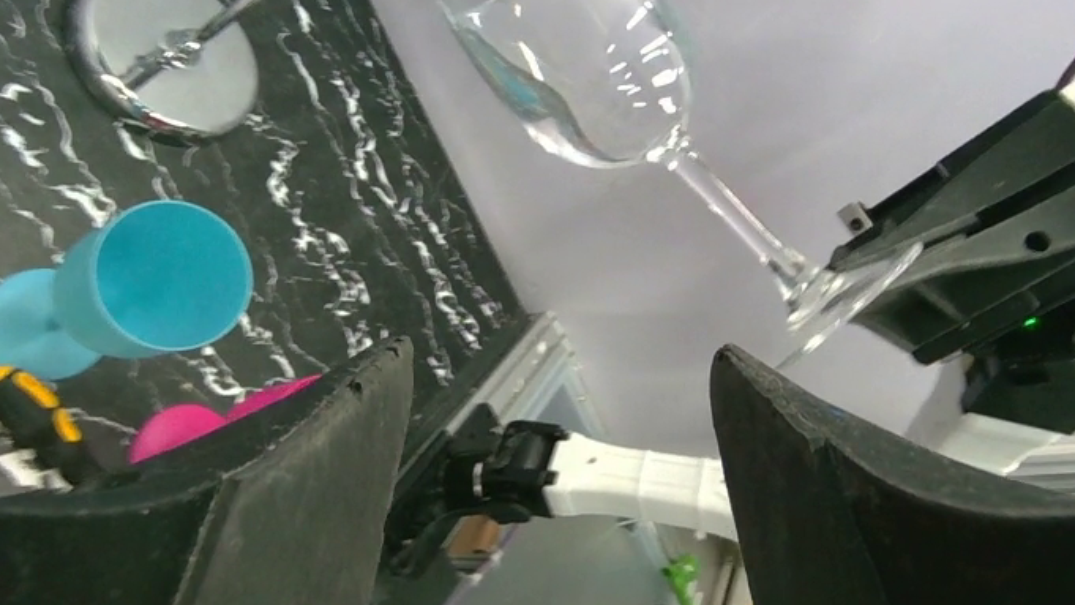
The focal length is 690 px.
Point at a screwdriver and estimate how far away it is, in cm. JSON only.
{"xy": [16, 400], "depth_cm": 40.6}
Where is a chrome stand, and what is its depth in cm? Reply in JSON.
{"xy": [160, 48], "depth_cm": 53.7}
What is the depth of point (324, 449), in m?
0.096
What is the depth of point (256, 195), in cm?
60.1
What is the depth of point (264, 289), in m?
0.590
